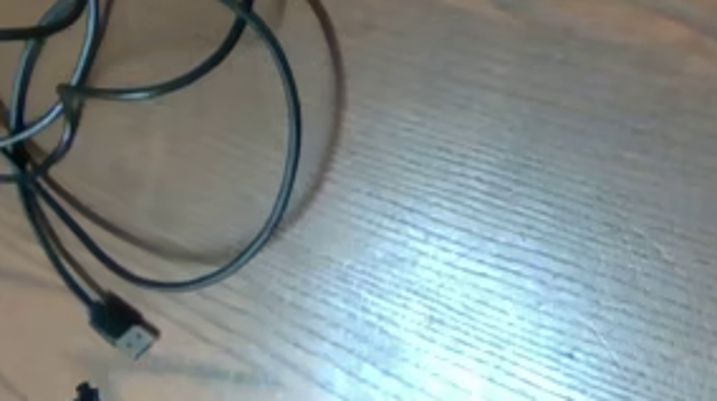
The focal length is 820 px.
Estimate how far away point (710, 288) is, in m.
0.294
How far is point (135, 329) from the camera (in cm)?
38.9
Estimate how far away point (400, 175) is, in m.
0.330
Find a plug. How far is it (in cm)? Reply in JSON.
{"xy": [119, 324], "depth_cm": 39.2}
